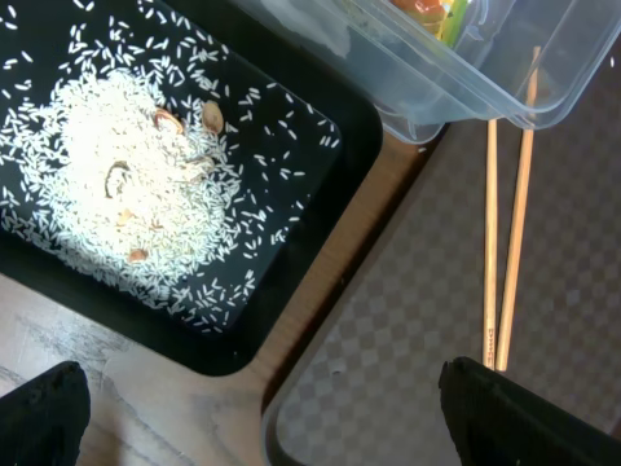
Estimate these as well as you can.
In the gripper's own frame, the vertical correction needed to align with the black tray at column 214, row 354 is 11.4 cm down.
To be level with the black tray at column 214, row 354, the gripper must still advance 13.5 cm.
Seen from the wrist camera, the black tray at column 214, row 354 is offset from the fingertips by 3.0 cm to the left.
